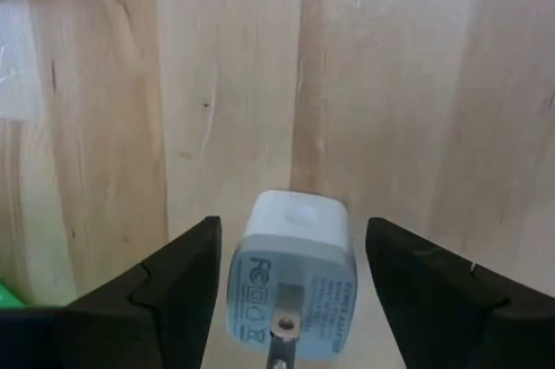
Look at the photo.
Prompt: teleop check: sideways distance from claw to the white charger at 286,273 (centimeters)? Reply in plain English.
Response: It comes to 0.4cm left.

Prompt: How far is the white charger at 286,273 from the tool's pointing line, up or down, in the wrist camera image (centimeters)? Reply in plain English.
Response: Move 0.2cm down.

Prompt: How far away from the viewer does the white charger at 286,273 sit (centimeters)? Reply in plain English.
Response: Looks like 9.4cm.

